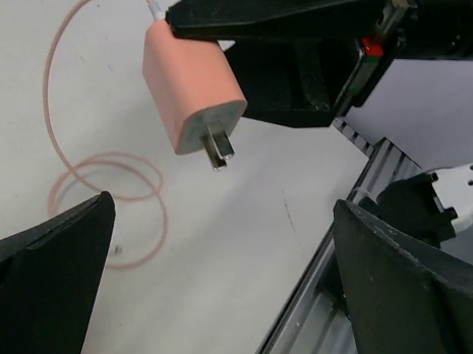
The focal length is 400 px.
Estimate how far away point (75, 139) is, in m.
0.46
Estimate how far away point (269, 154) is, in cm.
59.3
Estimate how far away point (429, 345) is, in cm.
7.4
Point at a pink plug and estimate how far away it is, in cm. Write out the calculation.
Pixel: (194, 101)
Opposite edges: (169, 26), (225, 162)
Span in pixels = √((225 − 169)² + (162 − 26)²) = 147 px
Actual span ≈ 5.6 cm
Depth = focal length × actual span / span in pixels = 400 × 5.6 / 147 = 15.2 cm
